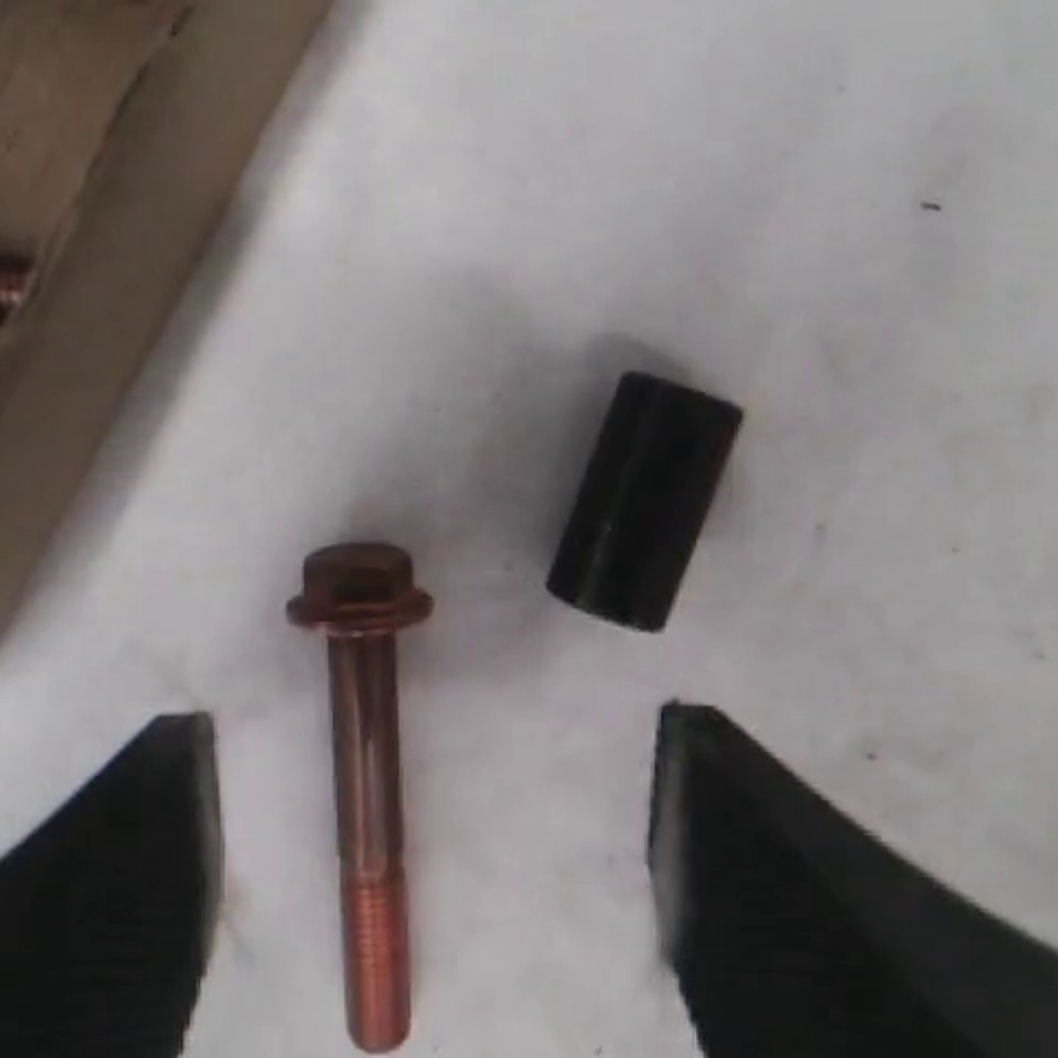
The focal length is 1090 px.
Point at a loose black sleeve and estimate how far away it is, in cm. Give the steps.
Location: (644, 501)
Endpoints: (600, 616), (686, 387)
Size in pixels = sqrt((686 - 600)^2 + (616 - 387)^2) = 245 px
Physical size ≈ 3.2 cm
Distance from the camera = focal length * physical size / size in pixels = 1090 * 3.2 / 245 = 14.2 cm
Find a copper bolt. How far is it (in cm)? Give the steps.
Location: (364, 794)
Endpoints: (342, 956), (362, 542)
Size in pixels = sqrt((362 - 342)^2 + (956 - 542)^2) = 414 px
Physical size ≈ 6.0 cm
Distance from the camera = focal length * physical size / size in pixels = 1090 * 6.0 / 414 = 15.8 cm
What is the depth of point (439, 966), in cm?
15.7
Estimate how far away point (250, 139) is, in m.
0.143
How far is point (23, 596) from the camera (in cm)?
14.9
